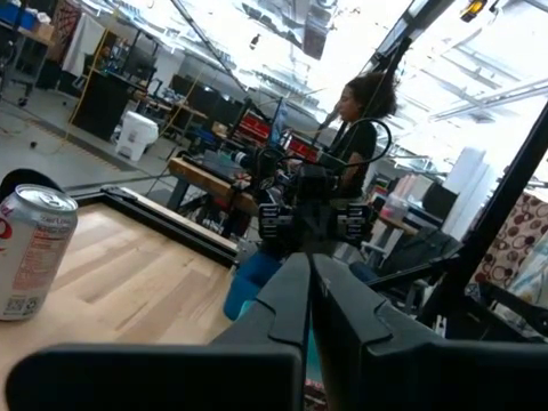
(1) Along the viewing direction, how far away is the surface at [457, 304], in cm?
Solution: 77.6 centimeters
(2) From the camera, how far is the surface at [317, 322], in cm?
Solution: 9.2 centimeters
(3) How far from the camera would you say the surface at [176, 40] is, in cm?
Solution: 531.2 centimeters
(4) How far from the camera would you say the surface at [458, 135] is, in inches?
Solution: 192.6 inches
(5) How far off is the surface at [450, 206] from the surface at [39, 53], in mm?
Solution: 5665 millimeters
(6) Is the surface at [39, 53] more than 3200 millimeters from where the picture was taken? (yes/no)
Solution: yes
